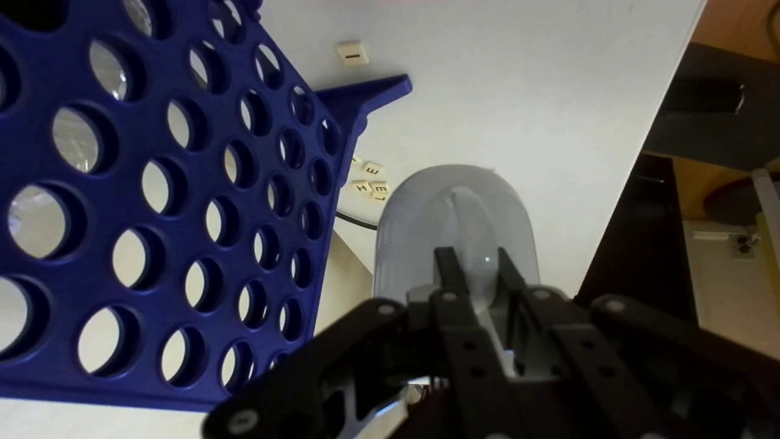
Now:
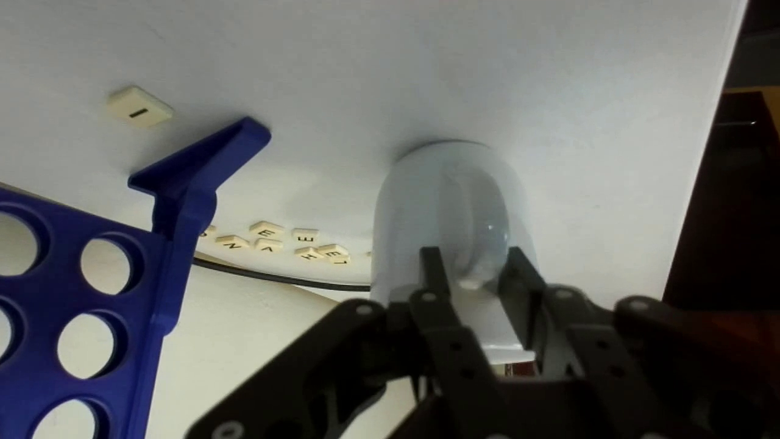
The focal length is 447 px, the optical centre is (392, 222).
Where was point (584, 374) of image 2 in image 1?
on the gripper
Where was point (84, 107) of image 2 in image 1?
[320, 45]
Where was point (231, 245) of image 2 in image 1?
hidden
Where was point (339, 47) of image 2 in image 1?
[482, 50]
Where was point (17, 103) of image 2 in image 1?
[283, 34]
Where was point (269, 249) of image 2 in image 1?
hidden
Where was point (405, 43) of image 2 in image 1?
[515, 56]
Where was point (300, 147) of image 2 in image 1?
[422, 99]
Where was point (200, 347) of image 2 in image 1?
hidden
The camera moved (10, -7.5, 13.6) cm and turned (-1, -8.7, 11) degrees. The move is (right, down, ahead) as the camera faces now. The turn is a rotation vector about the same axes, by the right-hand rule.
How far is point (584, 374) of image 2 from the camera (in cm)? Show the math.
In image 1: it moves with the camera, so can't triangulate
Estimated depth ≈ 9.1 cm
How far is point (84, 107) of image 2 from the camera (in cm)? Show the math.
In image 1: (320, 45)
Lens distortion: small
Without the rotation = (320, 45) rotated by (1, 8.7, -11) degrees = (355, 50)
Parallax in x = 355 − 84 = 271 px
Pixels from centre = 355 − 392 = -37 px
Depth = (focal length × move right − pixels from centre × move ahead) / parallax = (447 × 10 − (-37) × 13.6) / 271 = (4470 − (-503.2)) / 271 = 4973.2 / 271 = 18.4 cm
